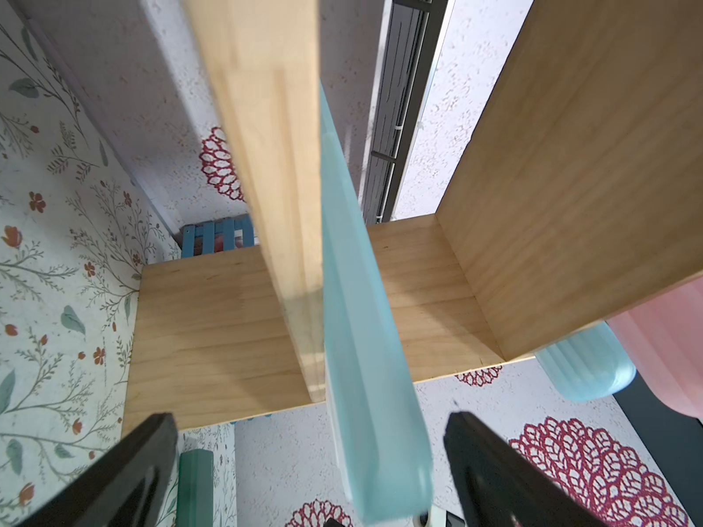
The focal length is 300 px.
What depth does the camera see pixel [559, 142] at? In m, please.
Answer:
0.235 meters.
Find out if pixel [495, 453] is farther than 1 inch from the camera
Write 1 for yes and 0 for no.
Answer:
1
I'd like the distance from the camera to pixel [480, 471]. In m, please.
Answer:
0.084 meters.
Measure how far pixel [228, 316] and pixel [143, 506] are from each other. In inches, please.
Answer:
11.3 inches.
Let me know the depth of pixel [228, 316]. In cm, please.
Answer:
34.5 centimeters.
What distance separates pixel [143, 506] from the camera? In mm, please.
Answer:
75 millimeters.
